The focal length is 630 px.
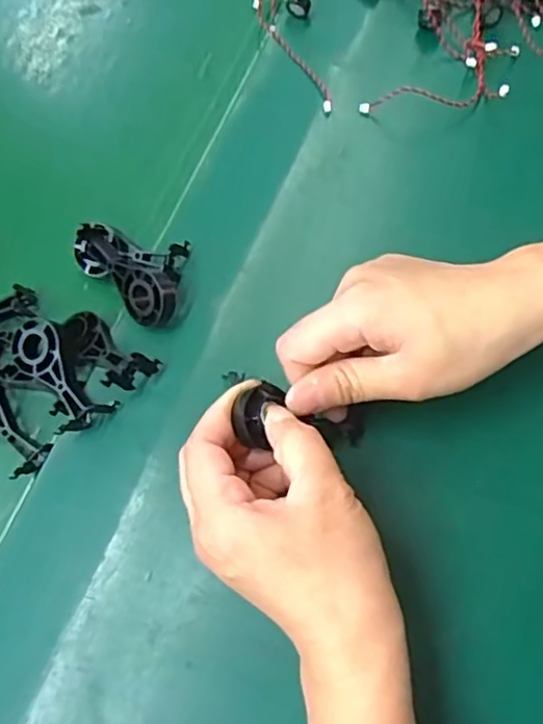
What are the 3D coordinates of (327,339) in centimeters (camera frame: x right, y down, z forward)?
(2.5, -0.8, 27.0)

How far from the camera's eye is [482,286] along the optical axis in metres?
0.261

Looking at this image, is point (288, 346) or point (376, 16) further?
point (376, 16)

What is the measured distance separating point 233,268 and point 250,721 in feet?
0.753

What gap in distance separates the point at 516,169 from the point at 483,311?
6.87 inches

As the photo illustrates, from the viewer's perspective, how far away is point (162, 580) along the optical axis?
29.7 cm

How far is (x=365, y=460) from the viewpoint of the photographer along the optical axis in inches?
12.35

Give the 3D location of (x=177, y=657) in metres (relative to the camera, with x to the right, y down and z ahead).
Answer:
(-0.043, 0.137, 0.282)

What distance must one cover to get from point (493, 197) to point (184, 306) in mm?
196

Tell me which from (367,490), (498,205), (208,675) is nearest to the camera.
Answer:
(208,675)

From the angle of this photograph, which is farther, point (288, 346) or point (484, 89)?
point (484, 89)

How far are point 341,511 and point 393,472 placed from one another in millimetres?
87

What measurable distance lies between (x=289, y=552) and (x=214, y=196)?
23.3 cm

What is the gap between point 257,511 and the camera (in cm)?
23.6

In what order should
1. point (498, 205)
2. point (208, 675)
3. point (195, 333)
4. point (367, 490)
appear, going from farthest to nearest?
1. point (498, 205)
2. point (195, 333)
3. point (367, 490)
4. point (208, 675)

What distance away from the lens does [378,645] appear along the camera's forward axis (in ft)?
0.711

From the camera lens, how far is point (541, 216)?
0.377 m

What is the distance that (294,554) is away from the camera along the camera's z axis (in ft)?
0.728

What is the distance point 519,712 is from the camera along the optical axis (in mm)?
260

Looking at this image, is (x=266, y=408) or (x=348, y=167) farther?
(x=348, y=167)

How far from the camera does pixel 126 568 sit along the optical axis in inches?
11.81

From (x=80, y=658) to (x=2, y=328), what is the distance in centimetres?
17.6

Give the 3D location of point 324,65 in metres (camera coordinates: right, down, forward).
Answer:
(0.034, -0.177, 0.404)
